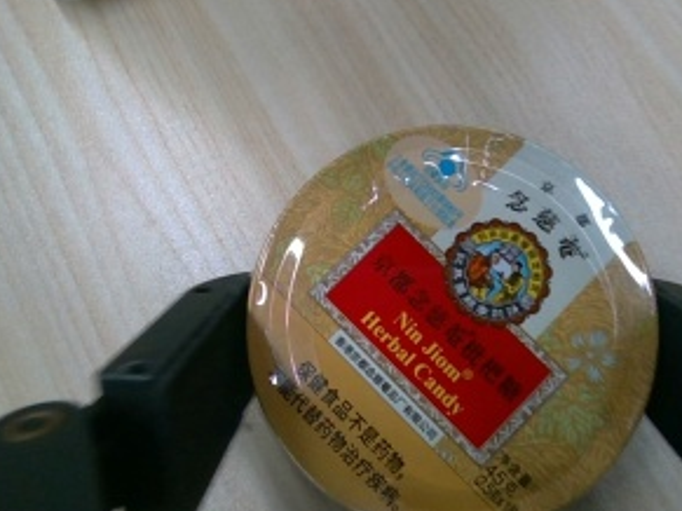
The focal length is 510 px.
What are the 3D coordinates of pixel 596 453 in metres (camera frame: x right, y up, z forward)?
(0.042, -0.032, 0.079)

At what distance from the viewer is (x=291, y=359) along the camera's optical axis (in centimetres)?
8.6

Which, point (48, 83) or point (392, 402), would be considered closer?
point (392, 402)

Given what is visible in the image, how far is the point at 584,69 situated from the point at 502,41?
0.065ft

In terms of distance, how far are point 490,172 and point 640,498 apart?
0.246 ft

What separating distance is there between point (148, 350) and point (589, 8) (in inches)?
4.66

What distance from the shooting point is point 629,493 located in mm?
98

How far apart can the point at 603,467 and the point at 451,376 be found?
2.9cm

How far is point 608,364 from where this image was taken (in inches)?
2.93

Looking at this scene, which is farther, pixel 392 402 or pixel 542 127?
pixel 542 127

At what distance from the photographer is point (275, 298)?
8.3cm

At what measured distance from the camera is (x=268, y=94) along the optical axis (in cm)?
12.0

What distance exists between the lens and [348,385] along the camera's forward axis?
0.274 feet

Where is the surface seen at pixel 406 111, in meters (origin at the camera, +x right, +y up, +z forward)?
(0.015, 0.033, 0.116)

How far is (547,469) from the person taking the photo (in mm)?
79

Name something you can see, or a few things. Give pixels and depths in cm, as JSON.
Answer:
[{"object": "candy tin", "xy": [453, 331], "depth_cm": 8.2}]

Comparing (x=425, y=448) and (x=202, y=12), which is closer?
(x=425, y=448)

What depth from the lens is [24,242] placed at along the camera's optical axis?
0.12m
